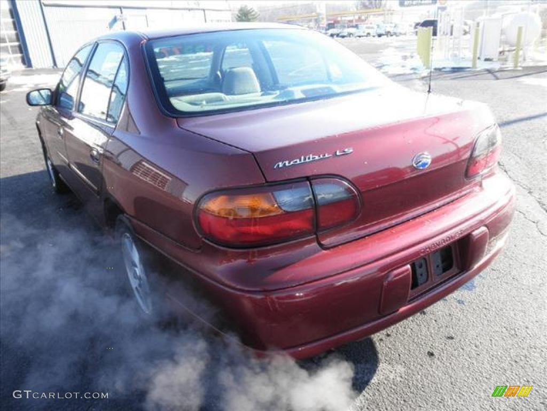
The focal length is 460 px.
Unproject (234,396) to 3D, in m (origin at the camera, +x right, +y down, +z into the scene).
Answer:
(-0.18, 0.87, 2.10)

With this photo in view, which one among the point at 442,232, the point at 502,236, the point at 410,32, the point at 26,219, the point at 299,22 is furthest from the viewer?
the point at 299,22

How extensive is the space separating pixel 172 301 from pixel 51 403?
0.78 metres

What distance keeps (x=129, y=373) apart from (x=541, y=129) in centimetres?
600

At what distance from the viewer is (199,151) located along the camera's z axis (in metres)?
1.79

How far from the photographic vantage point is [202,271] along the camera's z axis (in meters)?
1.78

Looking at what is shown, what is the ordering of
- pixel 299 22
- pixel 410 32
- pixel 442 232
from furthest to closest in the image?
pixel 299 22 → pixel 410 32 → pixel 442 232

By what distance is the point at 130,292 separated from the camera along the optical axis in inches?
110

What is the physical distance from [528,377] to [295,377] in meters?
1.06

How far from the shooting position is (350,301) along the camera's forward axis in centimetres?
170

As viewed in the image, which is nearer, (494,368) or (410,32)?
(494,368)

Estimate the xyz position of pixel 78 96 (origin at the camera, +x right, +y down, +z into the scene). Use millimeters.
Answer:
(-1374, -769, 3240)

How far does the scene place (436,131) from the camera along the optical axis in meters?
1.94

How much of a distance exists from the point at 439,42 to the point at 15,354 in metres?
18.2

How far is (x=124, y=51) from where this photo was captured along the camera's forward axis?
2.54 metres

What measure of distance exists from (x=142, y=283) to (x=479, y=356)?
5.75ft

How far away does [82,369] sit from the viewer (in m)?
2.35

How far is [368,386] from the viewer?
83.6 inches

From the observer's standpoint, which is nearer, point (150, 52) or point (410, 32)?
point (150, 52)

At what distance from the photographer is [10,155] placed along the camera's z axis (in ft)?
22.7

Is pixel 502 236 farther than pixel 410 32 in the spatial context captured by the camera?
No

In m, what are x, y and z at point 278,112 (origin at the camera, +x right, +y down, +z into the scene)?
(0.02, -0.43, 2.13)

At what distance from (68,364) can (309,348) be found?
1.41 metres
